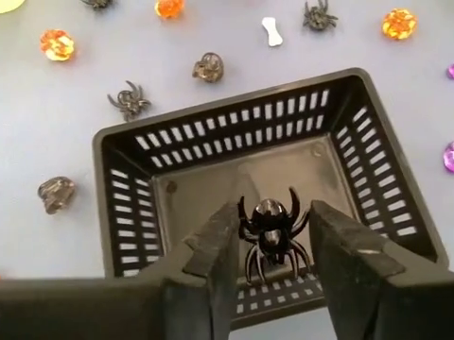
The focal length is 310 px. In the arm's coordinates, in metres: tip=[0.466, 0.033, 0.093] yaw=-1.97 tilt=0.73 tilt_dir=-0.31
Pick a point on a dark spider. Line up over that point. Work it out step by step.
Dark spider: pixel (317, 19)
Where the gripper would land: (272, 225)
Offset right in the picture ≈ 0.042 m
Offset up in the picture ≈ 0.177 m
Picture right, in the arm's axes = (cos(yaw), sin(yaw)) = (cos(-1.97), sin(-1.97)) = (-0.389, -0.921)
Picture up, in the arm's axes = (-sin(yaw), cos(yaw)) = (0.921, -0.389)
Move = offset right * picture right + offset up * picture up = 0.042 * (-0.389, -0.921) + 0.177 * (0.921, -0.389) = (0.147, -0.108) m
New position = tip + move = (0.466, 0.033) + (0.147, -0.108) = (0.613, -0.075) m
Length of the move = sqrt(0.147^2 + (-0.108)^2) = 0.182 m
Lined up before moving (within 0.02 m)? 0.182 >= 0.02, so no
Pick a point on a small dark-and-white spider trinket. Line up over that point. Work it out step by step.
Small dark-and-white spider trinket: pixel (130, 103)
Where the gripper would land: (272, 225)
Offset right in the picture ≈ -0.102 m
Offset up in the picture ≈ 0.108 m
Picture right, in the arm's axes = (cos(yaw), sin(yaw)) = (cos(-1.97), sin(-1.97)) = (-0.389, -0.921)
Picture up, in the arm's axes = (-sin(yaw), cos(yaw)) = (0.921, -0.389)
Move = offset right * picture right + offset up * picture up = -0.102 * (-0.389, -0.921) + 0.108 * (0.921, -0.389) = (0.139, 0.052) m
New position = tip + move = (0.466, 0.033) + (0.139, 0.052) = (0.605, 0.085) m
Length of the move = sqrt(0.139^2 + 0.052^2) = 0.148 m
Lined up before moving (within 0.02 m)? 0.148 >= 0.02, so no
